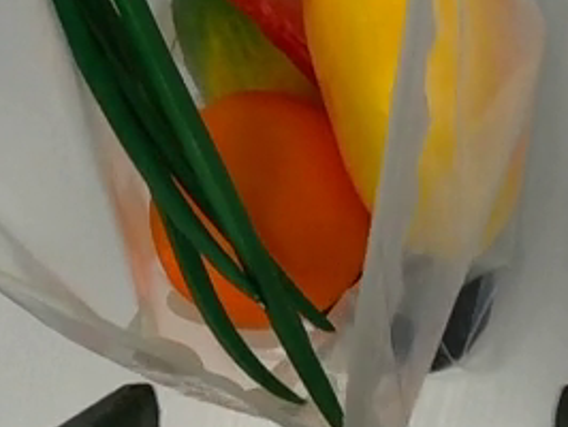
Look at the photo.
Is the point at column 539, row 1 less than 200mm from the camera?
No.

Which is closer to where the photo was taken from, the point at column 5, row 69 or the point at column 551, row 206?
The point at column 551, row 206.

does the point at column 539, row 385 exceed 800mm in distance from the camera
No.

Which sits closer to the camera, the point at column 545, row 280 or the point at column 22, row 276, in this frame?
The point at column 545, row 280.

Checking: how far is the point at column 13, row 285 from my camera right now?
411mm.

